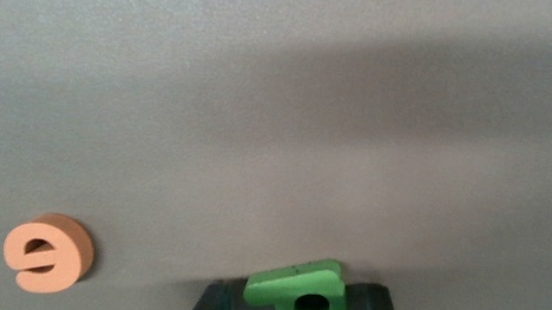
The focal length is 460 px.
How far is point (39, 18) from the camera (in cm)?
13.6
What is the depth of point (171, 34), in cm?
13.6
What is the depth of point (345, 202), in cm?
14.8
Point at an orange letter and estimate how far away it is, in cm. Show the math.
Position in the image: (51, 250)
Edge pixels: (19, 269), (88, 234)
Apparent size = √((88 − 19)² + (269 − 234)²) = 77 px
Real size ≈ 2.4 cm
Depth = focal length × real size ÷ apparent size = 460 × 2.4 ÷ 77 = 14.3 cm
